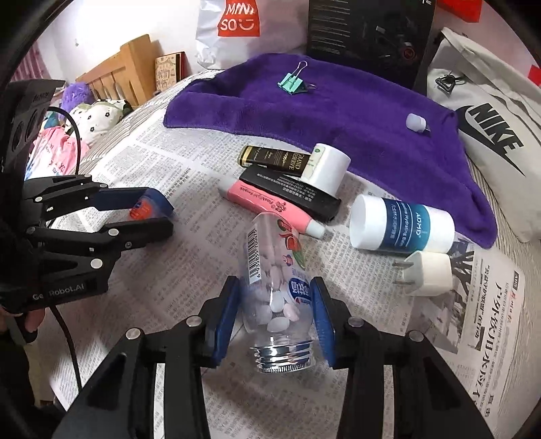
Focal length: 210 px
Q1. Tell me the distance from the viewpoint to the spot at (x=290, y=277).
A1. Around 0.093 m

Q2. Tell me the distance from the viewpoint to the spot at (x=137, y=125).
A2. Around 0.239 m

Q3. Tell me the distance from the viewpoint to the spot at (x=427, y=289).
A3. Around 0.100 m

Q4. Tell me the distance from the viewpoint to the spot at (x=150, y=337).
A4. Around 0.065 m

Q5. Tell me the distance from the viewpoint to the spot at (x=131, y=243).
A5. Around 0.109 m

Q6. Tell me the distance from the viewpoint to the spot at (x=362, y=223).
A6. Around 0.117 m

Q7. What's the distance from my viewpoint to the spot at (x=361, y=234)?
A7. Around 0.117 m

